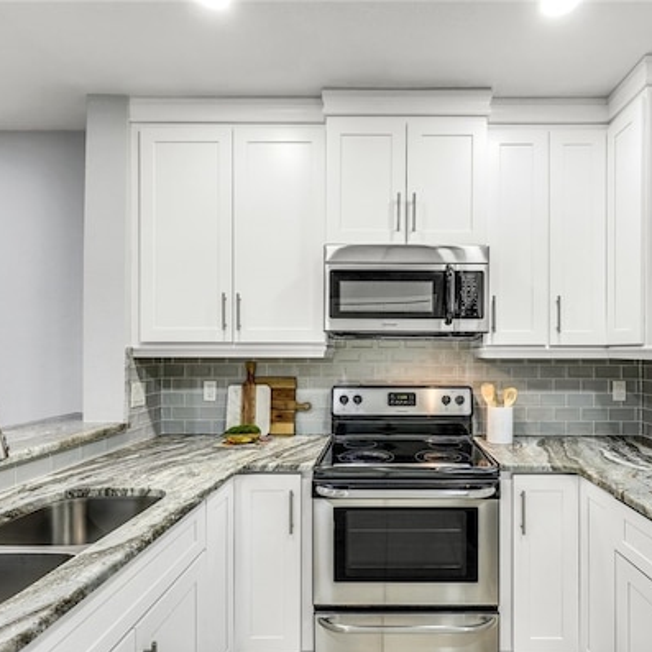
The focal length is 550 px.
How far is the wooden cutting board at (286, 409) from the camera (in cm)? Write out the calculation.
Edge pixels: (283, 376), (283, 436)
Physical size ~ 31.0 cm
Apparent size = 436 - 376 = 60 px
Depth = focal length * physical size / apparent size = 550 * 31.0 / 60 = 284.2 cm
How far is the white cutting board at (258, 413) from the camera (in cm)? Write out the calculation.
Edge pixels: (261, 383), (261, 435)
Physical size ~ 25.8 cm
Apparent size = 435 - 383 = 52 px
Depth = focal length * physical size / apparent size = 550 * 25.8 / 52 = 272.9 cm
